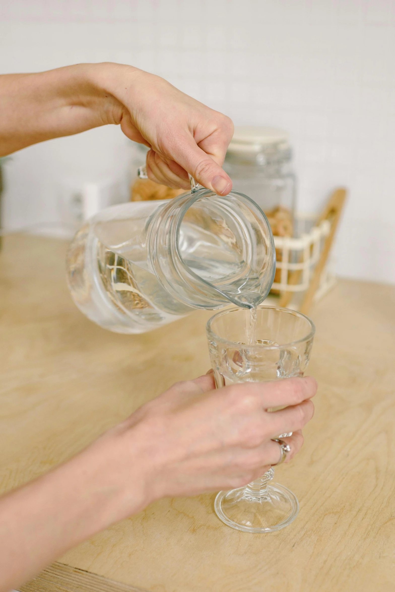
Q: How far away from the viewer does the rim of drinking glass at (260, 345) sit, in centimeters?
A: 64.0
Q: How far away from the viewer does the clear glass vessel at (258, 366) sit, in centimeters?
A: 66.5
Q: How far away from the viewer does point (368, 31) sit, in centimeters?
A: 98.4
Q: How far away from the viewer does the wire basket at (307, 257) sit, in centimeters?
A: 99.2
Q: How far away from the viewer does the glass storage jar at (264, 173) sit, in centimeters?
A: 103.5
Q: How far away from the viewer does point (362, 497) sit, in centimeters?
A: 69.9
